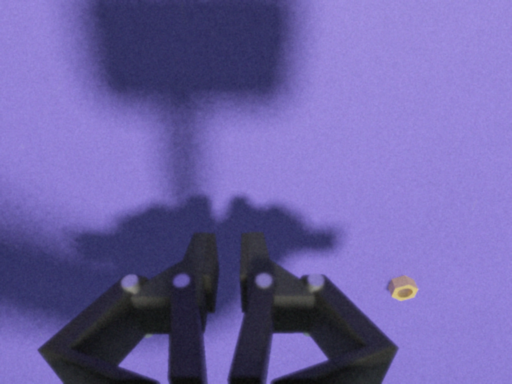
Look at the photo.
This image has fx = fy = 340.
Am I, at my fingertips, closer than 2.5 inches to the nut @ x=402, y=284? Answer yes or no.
No
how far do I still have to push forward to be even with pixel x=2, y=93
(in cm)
Approximately 3.8 centimetres
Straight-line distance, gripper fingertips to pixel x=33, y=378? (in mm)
Approximately 253 millimetres
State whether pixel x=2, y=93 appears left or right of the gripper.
Left
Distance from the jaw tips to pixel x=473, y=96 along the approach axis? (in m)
Approximately 0.037 metres
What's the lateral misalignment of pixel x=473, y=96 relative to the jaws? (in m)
0.091 metres right
